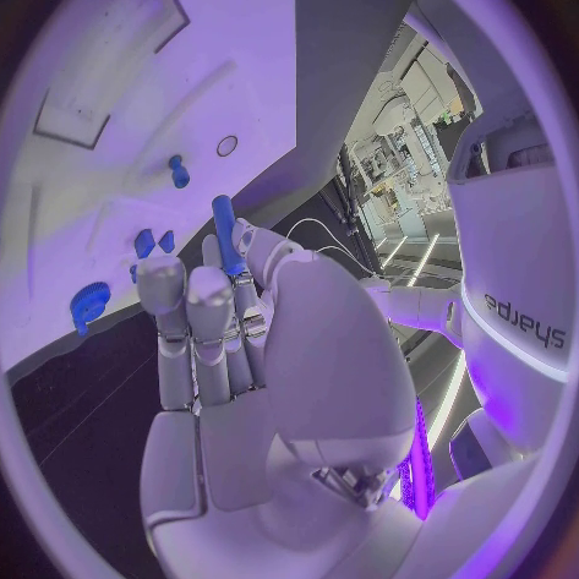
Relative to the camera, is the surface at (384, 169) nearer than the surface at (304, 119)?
no

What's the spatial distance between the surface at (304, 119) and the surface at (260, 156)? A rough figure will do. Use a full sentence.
The surface at (304, 119) and the surface at (260, 156) are 7 centimetres apart.

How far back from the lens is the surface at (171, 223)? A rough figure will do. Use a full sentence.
In this image, the depth of the surface at (171, 223) is roughly 17 centimetres.

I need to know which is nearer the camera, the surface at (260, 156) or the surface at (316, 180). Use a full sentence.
Of the surface at (260, 156) and the surface at (316, 180), the lower depth value goes to the surface at (260, 156).

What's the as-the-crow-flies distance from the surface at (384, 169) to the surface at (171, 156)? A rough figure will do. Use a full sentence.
The 3D distance between the surface at (384, 169) and the surface at (171, 156) comes to 373 centimetres.

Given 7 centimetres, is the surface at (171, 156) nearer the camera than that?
no

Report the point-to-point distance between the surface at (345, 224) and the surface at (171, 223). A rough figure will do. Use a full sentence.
As the crow flies, the surface at (345, 224) to the surface at (171, 223) is 65 centimetres.

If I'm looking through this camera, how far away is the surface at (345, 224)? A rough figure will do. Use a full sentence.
The camera is separated from the surface at (345, 224) by 66 centimetres.

